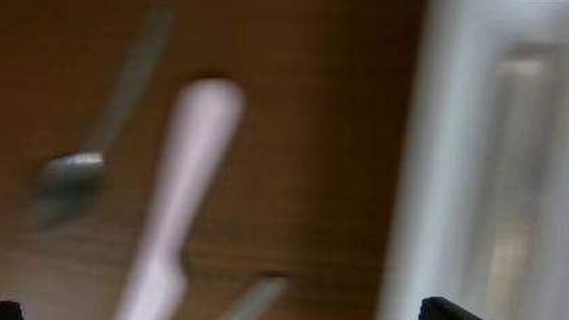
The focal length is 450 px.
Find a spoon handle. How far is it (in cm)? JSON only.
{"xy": [145, 54], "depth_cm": 22.3}
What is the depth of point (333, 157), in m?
0.218
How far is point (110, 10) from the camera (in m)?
0.221
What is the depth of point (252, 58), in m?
0.215
